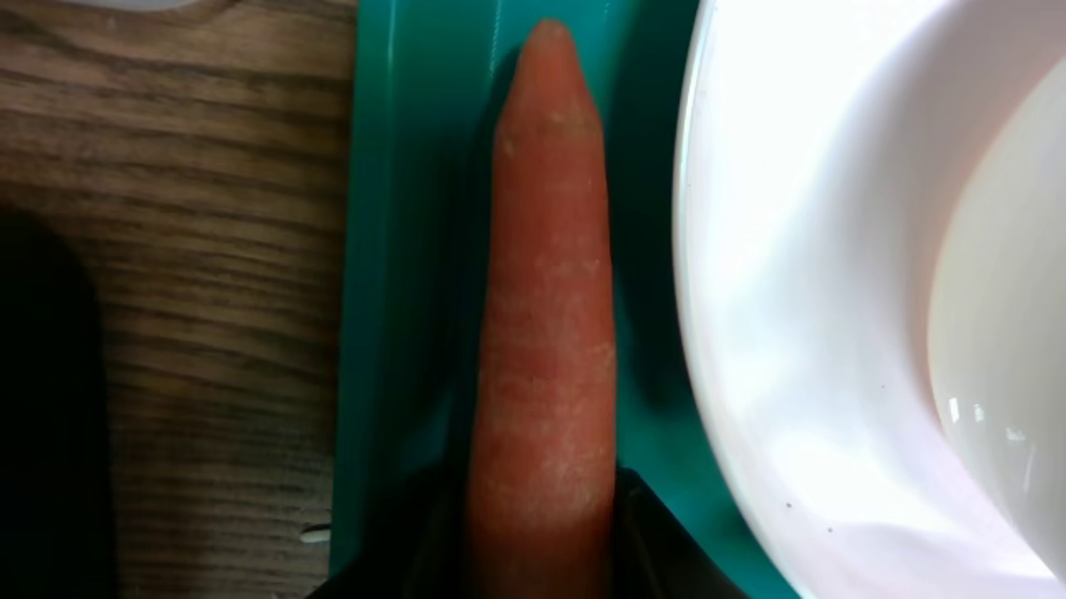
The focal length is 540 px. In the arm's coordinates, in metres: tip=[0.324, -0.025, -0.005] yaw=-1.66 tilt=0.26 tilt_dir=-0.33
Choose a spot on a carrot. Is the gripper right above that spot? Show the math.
Carrot: pixel (542, 446)
Spot straight below the gripper: (529, 492)
Offset right in the picture ≈ 0.000 m
Offset up in the picture ≈ 0.019 m
Picture right, in the arm's axes = (cos(yaw), sin(yaw)) = (cos(-1.66), sin(-1.66)) = (-0.089, -0.996)
Picture up, in the arm's axes = (-sin(yaw), cos(yaw)) = (0.996, -0.089)
Move = offset right * picture right + offset up * picture up = 0.000 * (-0.089, -0.996) + 0.019 * (0.996, -0.089) = (0.019, -0.002) m
Target = tip + move = (0.324, -0.025) + (0.019, -0.002) = (0.343, -0.027) m
Distance to move = sqrt(0.019^2 + (-0.002)^2) = 0.019 m
Lined up (within 0.02 m)? 0.019 < 0.02, so yes
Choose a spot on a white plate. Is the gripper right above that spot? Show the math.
White plate: pixel (856, 94)
Spot straight below the gripper: (529, 492)
Offset right in the picture ≈ 0.049 m
Offset up in the picture ≈ 0.067 m
Picture right, in the arm's axes = (cos(yaw), sin(yaw)) = (cos(-1.66), sin(-1.66)) = (-0.089, -0.996)
Picture up, in the arm's axes = (-sin(yaw), cos(yaw)) = (0.996, -0.089)
Move = offset right * picture right + offset up * picture up = 0.049 * (-0.089, -0.996) + 0.067 * (0.996, -0.089) = (0.062, -0.055) m
Target = tip + move = (0.324, -0.025) + (0.062, -0.055) = (0.386, -0.080) m
Distance to move = sqrt(0.062^2 + (-0.055)^2) = 0.083 m
Lined up (within 0.02 m)? 0.083 >= 0.02, so no
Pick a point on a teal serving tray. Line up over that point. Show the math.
Teal serving tray: pixel (438, 47)
Spot straight below the gripper: (529, 492)
Offset right in the picture ≈ -0.013 m
Offset up in the picture ≈ 0.071 m
Picture right, in the arm's axes = (cos(yaw), sin(yaw)) = (cos(-1.66), sin(-1.66)) = (-0.089, -0.996)
Picture up, in the arm's axes = (-sin(yaw), cos(yaw)) = (0.996, -0.089)
Move = offset right * picture right + offset up * picture up = -0.013 * (-0.089, -0.996) + 0.071 * (0.996, -0.089) = (0.072, 0.007) m
Target = tip + move = (0.324, -0.025) + (0.072, 0.007) = (0.396, -0.018) m
Distance to move = sqrt(0.072^2 + 0.007^2) = 0.072 m
Lined up before the move (within 0.02 m)? 0.072 >= 0.02, so no
